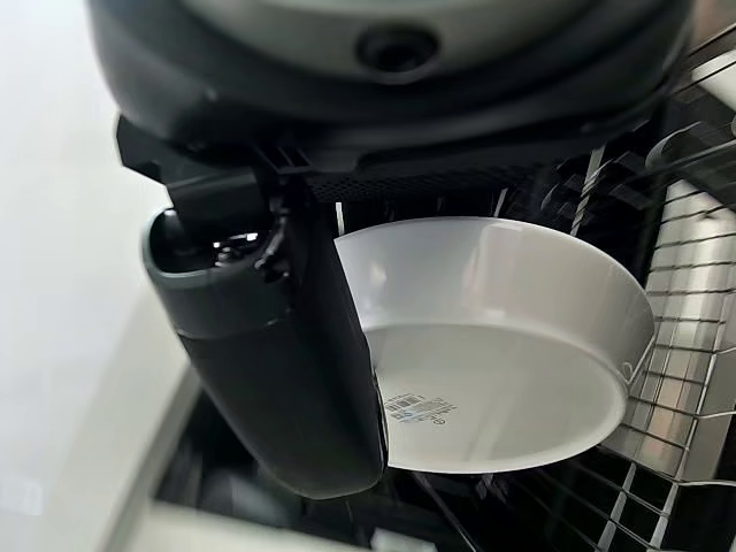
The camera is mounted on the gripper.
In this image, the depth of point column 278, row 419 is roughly 6.9 centimetres.
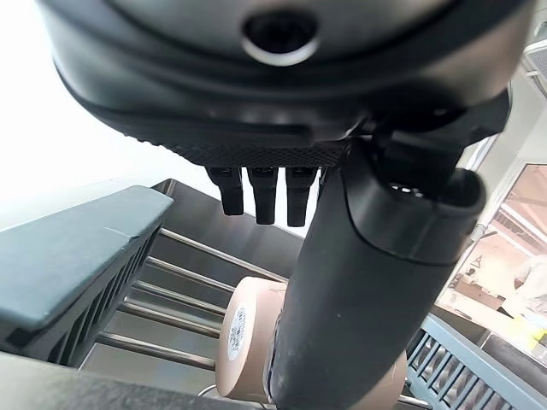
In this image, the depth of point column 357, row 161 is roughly 6.0 centimetres.
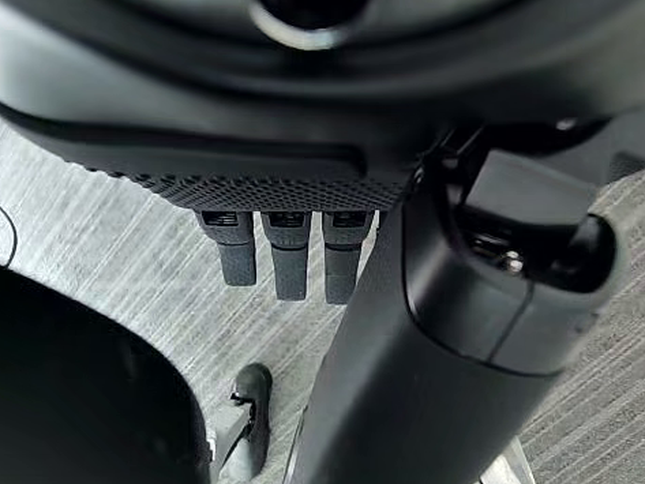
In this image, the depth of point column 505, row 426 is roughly 6.0 centimetres.
